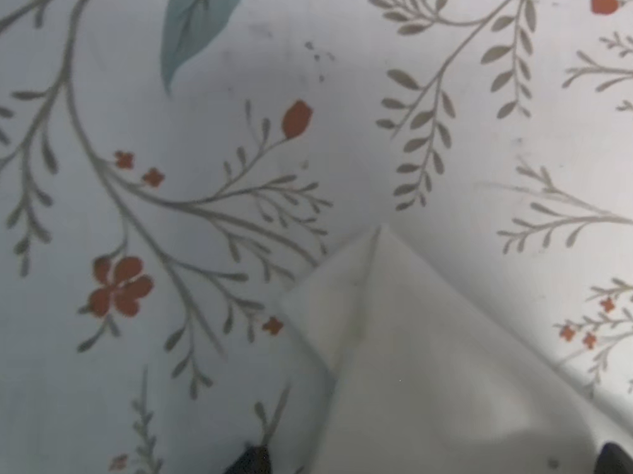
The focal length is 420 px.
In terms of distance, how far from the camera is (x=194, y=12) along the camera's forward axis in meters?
0.109

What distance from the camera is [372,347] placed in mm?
103

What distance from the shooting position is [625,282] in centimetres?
9.7

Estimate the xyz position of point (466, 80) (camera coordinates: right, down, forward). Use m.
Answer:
(0.038, -0.038, 0.102)

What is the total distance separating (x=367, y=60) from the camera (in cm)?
10.5

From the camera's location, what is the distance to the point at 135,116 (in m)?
0.109

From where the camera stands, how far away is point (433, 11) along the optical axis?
0.103 m

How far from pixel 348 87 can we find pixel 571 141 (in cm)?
5.9

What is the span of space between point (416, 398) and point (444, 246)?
35 mm

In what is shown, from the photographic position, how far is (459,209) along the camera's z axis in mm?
102

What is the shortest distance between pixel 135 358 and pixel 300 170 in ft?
0.175

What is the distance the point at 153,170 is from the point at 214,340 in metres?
0.039

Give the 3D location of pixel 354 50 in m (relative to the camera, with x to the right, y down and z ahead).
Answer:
(0.010, -0.043, 0.105)

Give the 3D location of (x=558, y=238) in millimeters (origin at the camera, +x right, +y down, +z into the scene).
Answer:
(63, 1, 99)

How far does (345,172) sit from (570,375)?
76 mm

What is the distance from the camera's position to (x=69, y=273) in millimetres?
110

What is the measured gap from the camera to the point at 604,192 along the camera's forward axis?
98mm

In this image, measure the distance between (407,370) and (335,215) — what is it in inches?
1.54
